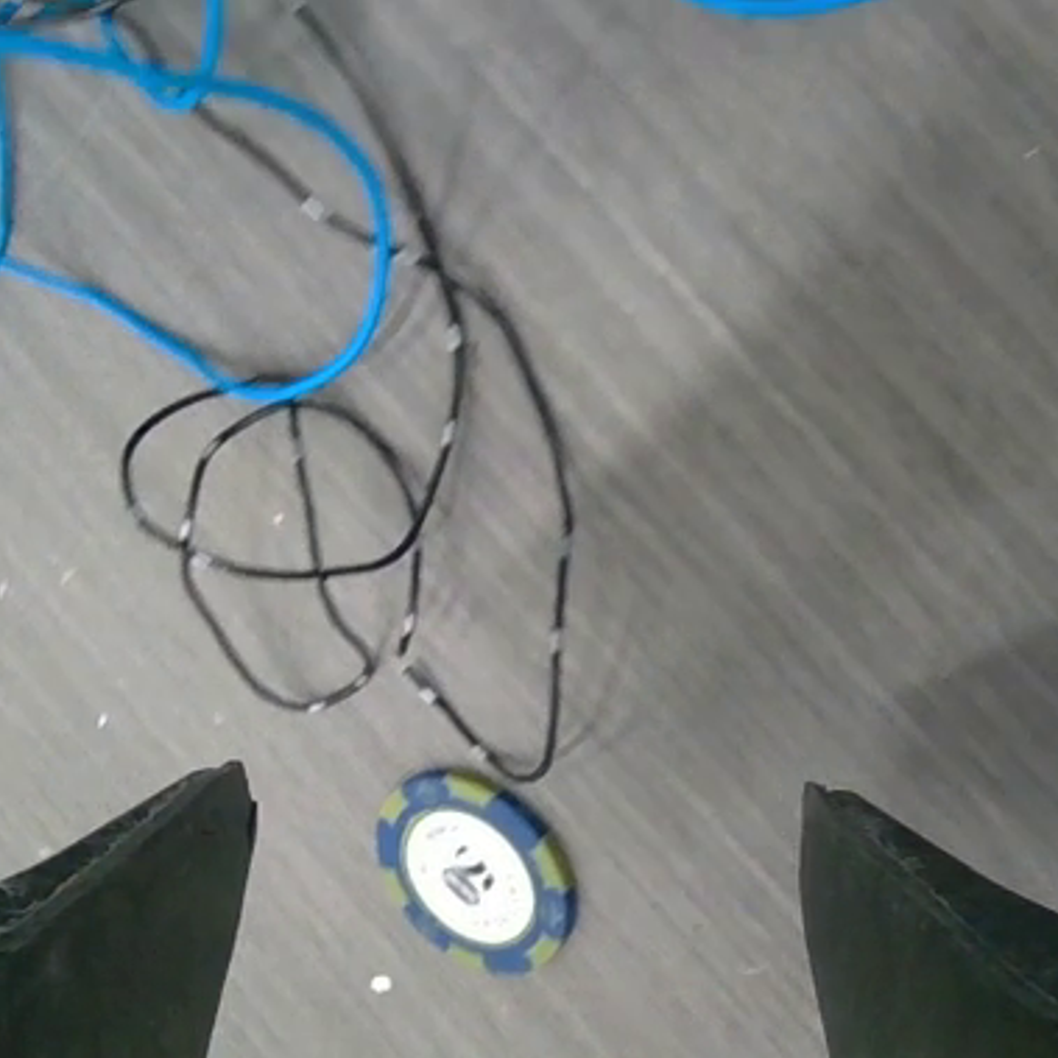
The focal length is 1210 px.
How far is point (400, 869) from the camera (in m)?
0.22
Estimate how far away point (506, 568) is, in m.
0.18
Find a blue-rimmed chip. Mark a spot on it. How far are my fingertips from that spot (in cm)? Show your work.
Where the fingertips would meet: pixel (517, 808), depth: about 14.9 cm
Blue-rimmed chip: pixel (464, 847), depth: about 20.9 cm
Forward = object depth - fingertip depth = 20.9 - 14.9 = 6.0 cm
Right of the fingertips: about -1.0 cm
Down from the fingertips: about 1.4 cm
Total distance = sqrt(forward^2 + right^2 + down^2) = sqrt(6.0^2 + (-1.0)^2 + 1.4^2) = 6.2 cm
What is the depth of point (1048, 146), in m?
0.12
